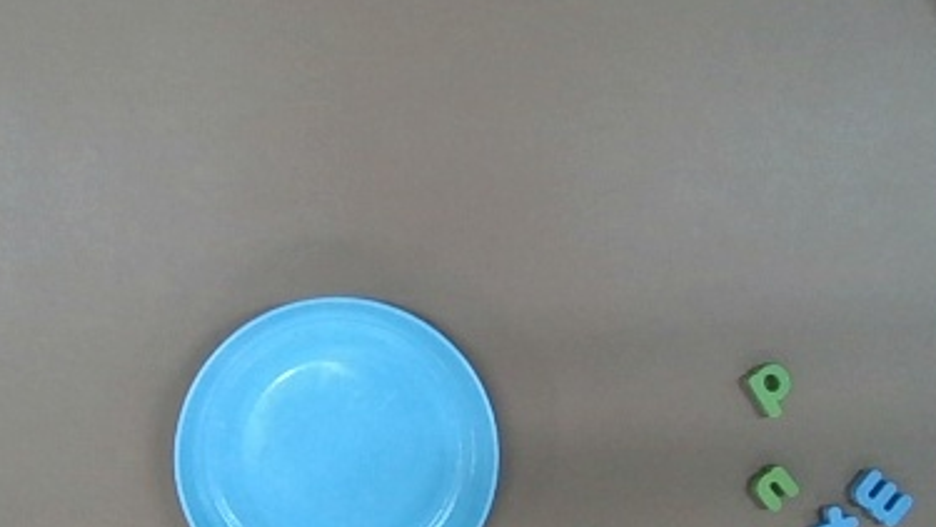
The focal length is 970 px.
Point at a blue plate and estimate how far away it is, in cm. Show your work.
Location: (338, 453)
Edge pixels: (175, 457), (497, 457)
Apparent span = 497 - 175 = 322 px
True span ≈ 20.0 cm
Distance from the camera = focal length * true span / apparent span = 970 * 20.0 / 322 = 60.2 cm
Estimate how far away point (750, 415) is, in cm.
63.1
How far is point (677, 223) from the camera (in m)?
0.621
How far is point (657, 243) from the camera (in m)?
0.621
